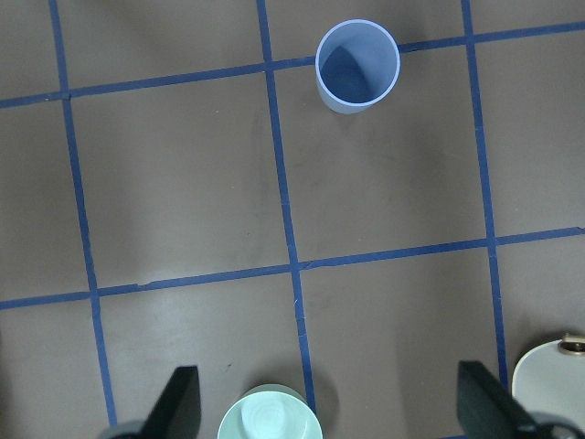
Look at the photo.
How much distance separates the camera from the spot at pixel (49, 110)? The spot at pixel (49, 110) sits about 49.9cm away.
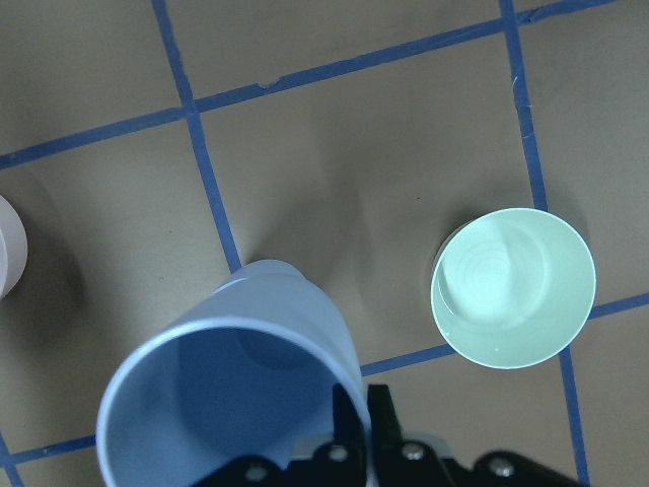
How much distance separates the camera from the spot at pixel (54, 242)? The spot at pixel (54, 242) sits about 36.6cm away.
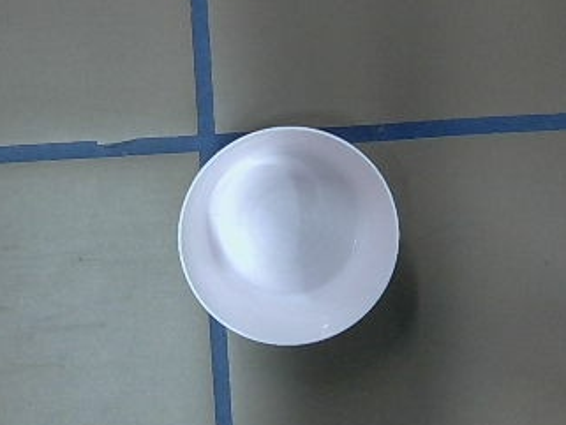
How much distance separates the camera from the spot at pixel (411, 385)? The spot at pixel (411, 385) sits about 50.1cm away.
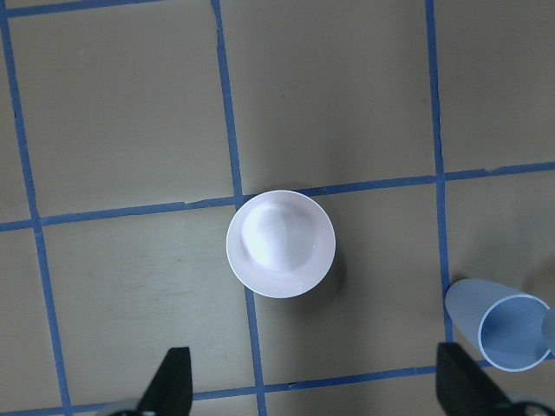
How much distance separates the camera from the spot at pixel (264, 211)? The spot at pixel (264, 211) sits about 47.2cm away.
